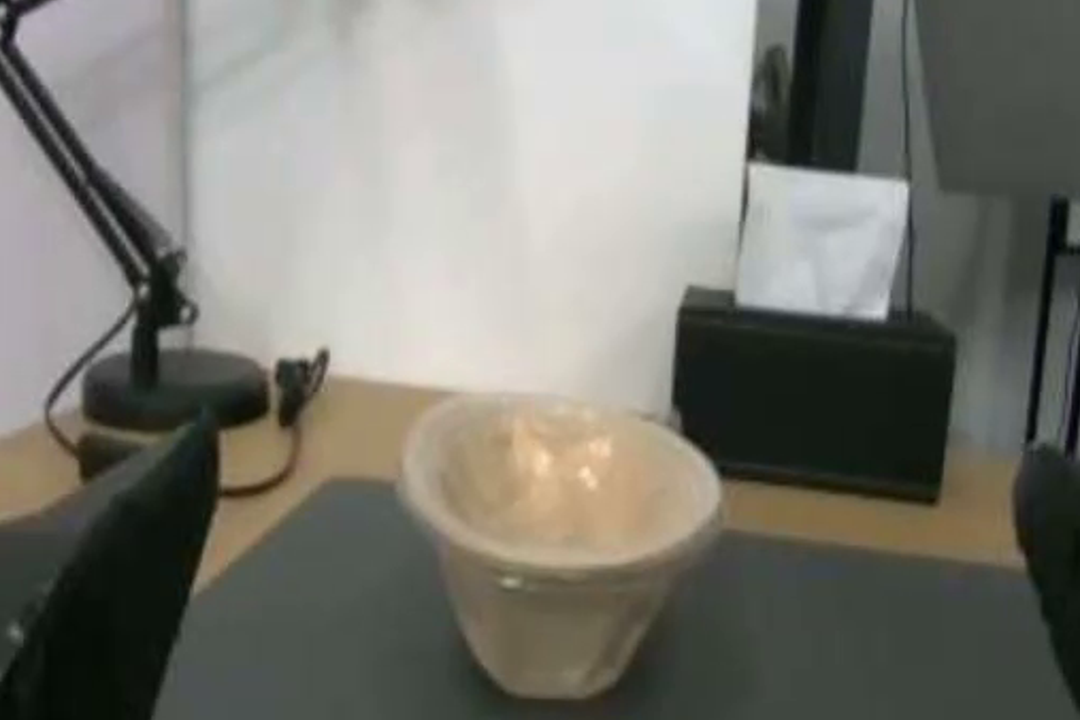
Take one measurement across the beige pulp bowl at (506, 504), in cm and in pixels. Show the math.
True size: about 14.1 cm
Edge pixels: (408, 438), (659, 608)
Size in the image = sqrt((659 - 408)^2 + (608 - 438)^2) = 303 px
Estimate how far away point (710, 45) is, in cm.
88.3
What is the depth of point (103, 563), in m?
0.108
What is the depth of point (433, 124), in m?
0.939
